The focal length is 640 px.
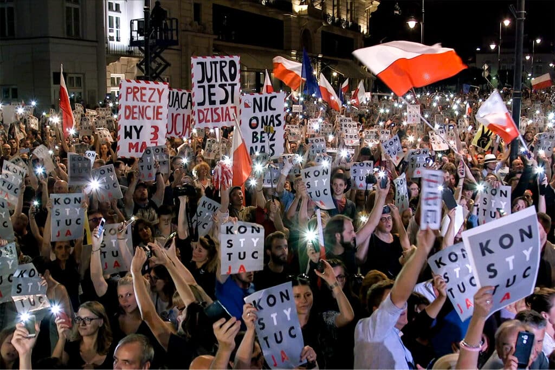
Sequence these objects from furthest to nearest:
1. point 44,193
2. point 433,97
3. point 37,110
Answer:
point 433,97
point 37,110
point 44,193

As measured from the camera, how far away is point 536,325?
437 cm

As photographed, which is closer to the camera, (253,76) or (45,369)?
(45,369)

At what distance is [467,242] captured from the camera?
3.96m

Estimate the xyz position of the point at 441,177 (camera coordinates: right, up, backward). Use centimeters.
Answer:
(99, 5, -385)

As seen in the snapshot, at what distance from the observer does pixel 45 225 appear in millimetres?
7309

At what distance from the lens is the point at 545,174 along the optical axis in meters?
10.4

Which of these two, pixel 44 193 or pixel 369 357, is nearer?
pixel 369 357

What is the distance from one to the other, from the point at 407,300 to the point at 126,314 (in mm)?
2273

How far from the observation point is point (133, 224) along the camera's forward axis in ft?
23.8

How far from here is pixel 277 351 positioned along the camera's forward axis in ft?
14.7

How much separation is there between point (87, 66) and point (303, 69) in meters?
18.2

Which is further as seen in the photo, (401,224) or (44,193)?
(44,193)

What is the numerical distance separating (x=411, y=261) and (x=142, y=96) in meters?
6.53

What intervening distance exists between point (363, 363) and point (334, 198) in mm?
4782

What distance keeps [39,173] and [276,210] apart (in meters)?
4.46

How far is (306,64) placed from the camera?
56.9 feet

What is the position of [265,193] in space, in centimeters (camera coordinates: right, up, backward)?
(-18, -13, -975)

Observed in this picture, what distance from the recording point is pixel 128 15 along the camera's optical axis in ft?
115

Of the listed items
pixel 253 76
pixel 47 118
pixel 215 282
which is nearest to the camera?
pixel 215 282

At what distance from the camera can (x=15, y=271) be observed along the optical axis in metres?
5.36

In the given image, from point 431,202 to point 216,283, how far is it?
2.55 metres

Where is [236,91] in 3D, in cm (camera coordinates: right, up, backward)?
(-64, 146, -998)
